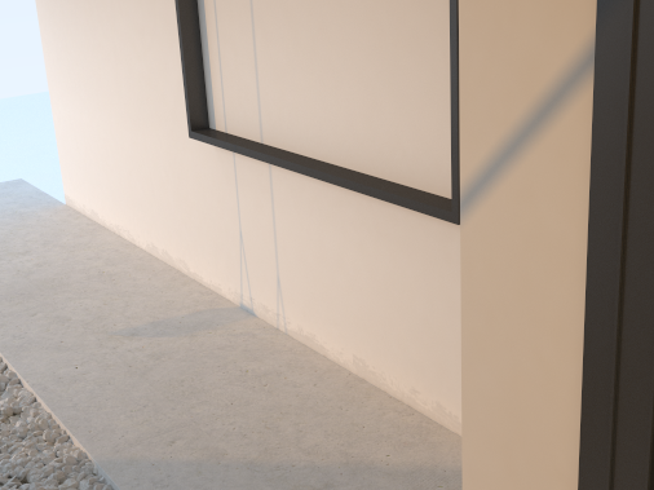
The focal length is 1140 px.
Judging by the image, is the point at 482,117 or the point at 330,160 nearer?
the point at 482,117

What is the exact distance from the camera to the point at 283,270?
4.67m

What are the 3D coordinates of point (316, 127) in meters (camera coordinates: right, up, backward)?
(-0.04, 0.41, -4.17)

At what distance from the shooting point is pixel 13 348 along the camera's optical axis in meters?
4.80

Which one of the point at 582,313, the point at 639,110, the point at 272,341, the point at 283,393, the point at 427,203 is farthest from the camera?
the point at 272,341

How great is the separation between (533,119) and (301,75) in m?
2.41

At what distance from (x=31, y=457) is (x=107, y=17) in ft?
9.29

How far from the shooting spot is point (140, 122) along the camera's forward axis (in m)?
5.81

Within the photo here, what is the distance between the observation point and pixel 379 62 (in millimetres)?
3738

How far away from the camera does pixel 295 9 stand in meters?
4.15

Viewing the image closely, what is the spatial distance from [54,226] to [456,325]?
3.75m

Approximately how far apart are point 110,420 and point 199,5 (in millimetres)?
1824

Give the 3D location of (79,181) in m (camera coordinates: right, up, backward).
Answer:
(-1.50, 0.39, -6.95)

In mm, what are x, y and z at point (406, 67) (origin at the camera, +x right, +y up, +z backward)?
(233, 526, -3610)

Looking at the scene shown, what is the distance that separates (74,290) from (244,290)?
3.29ft

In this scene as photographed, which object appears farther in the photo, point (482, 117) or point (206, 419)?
point (206, 419)

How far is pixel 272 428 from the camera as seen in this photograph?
12.7ft

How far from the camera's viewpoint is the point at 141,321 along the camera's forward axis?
16.5ft

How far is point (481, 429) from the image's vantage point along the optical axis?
7.00 ft

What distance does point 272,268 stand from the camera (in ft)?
15.6

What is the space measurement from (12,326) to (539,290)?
11.9 feet

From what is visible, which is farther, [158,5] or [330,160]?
[158,5]

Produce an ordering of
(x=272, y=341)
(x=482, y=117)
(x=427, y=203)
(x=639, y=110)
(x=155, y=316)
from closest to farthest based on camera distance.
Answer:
(x=639, y=110)
(x=482, y=117)
(x=427, y=203)
(x=272, y=341)
(x=155, y=316)
